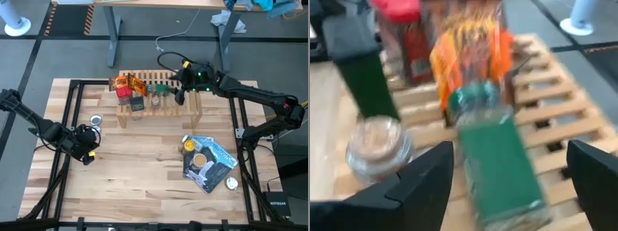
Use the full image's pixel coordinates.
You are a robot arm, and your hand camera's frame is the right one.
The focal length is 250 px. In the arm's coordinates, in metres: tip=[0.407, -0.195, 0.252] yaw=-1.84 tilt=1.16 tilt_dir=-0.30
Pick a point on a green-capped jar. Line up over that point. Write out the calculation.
Green-capped jar: at (497, 163)
Spot straight below the gripper: (499, 201)
Offset right in the picture: about -0.001 m
Offset up in the picture: about 0.023 m
Picture right, in the arm's axes = (cos(yaw), sin(yaw)) = (cos(-1.84), sin(-1.84)) = (-0.266, -0.964)
Picture up, in the arm's axes = (-sin(yaw), cos(yaw)) = (0.964, -0.266)
Move = offset right * picture right + offset up * picture up = -0.001 * (-0.266, -0.964) + 0.023 * (0.964, -0.266) = (0.022, -0.005) m
New position = tip + move = (0.407, -0.195) + (0.022, -0.005) = (0.429, -0.200) m
Distance to move = sqrt(0.022^2 + (-0.005)^2) = 0.023 m
Lined up already (within 0.02 m)? 0.023 >= 0.02, so no
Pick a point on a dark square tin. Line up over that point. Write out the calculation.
Dark square tin: at (361, 64)
Spot straight below the gripper: (499, 201)
Offset right in the picture: about -0.095 m
Offset up in the picture: about 0.078 m
Picture right, in the arm's axes = (cos(yaw), sin(yaw)) = (cos(-1.84), sin(-1.84)) = (-0.266, -0.964)
Picture up, in the arm's axes = (-sin(yaw), cos(yaw)) = (0.964, -0.266)
Move = offset right * picture right + offset up * picture up = -0.095 * (-0.266, -0.964) + 0.078 * (0.964, -0.266) = (0.100, 0.071) m
New position = tip + move = (0.407, -0.195) + (0.100, 0.071) = (0.507, -0.124) m
Distance to move = sqrt(0.100^2 + 0.071^2) = 0.123 m
Lined up already (within 0.02 m)? 0.123 >= 0.02, so no
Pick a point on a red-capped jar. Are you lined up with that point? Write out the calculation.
Red-capped jar: at (403, 34)
Spot straight below the gripper: (499, 201)
Offset right in the picture: about -0.082 m
Offset up in the picture: about 0.135 m
Picture right, in the arm's axes = (cos(yaw), sin(yaw)) = (cos(-1.84), sin(-1.84)) = (-0.266, -0.964)
Picture up, in the arm's axes = (-sin(yaw), cos(yaw)) = (0.964, -0.266)
Move = offset right * picture right + offset up * picture up = -0.082 * (-0.266, -0.964) + 0.135 * (0.964, -0.266) = (0.152, 0.043) m
New position = tip + move = (0.407, -0.195) + (0.152, 0.043) = (0.559, -0.152) m
Distance to move = sqrt(0.152^2 + 0.043^2) = 0.158 m
Lined up (within 0.02 m)? 0.158 >= 0.02, so no
